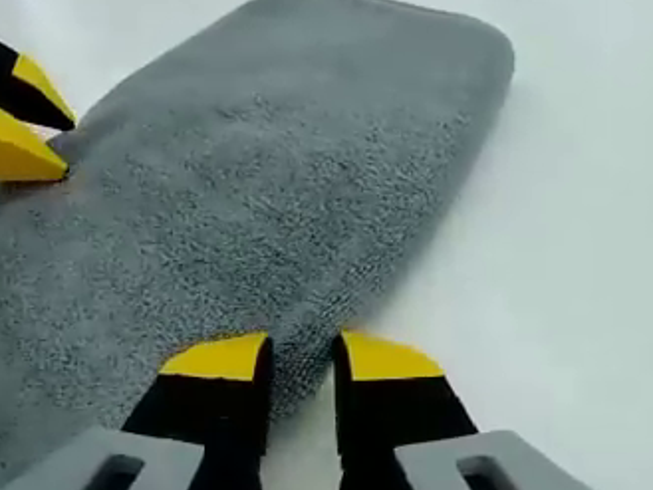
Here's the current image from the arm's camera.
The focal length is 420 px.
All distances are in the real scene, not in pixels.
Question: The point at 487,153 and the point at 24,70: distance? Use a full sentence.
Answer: The 3D distance between the point at 487,153 and the point at 24,70 comes to 247 millimetres.

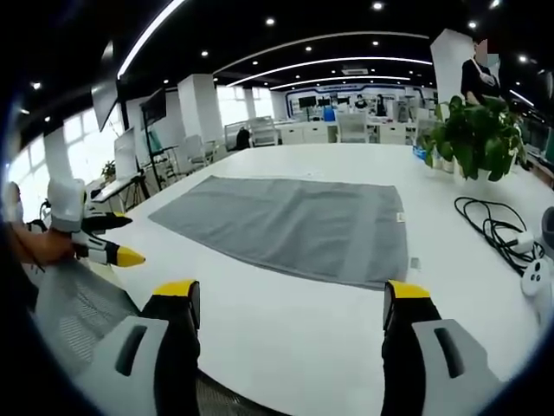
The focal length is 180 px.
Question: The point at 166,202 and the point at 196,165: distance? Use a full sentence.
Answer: The 3D distance between the point at 166,202 and the point at 196,165 comes to 2935 millimetres.

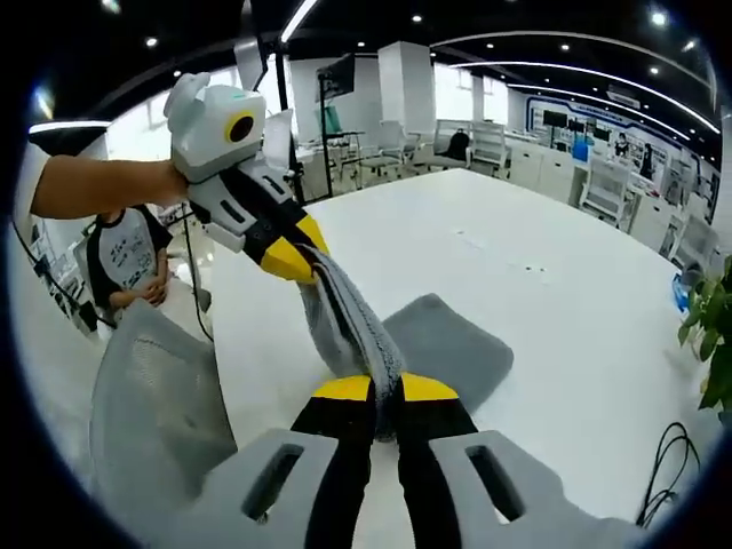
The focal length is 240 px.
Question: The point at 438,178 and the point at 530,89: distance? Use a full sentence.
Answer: The 3D distance between the point at 438,178 and the point at 530,89 comes to 7211 millimetres.

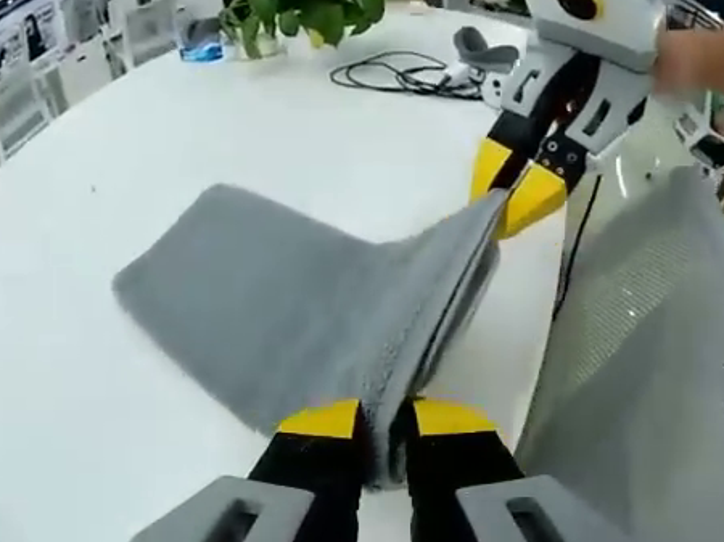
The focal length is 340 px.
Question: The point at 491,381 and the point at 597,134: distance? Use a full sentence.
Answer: The 3D distance between the point at 491,381 and the point at 597,134 comes to 194 millimetres.

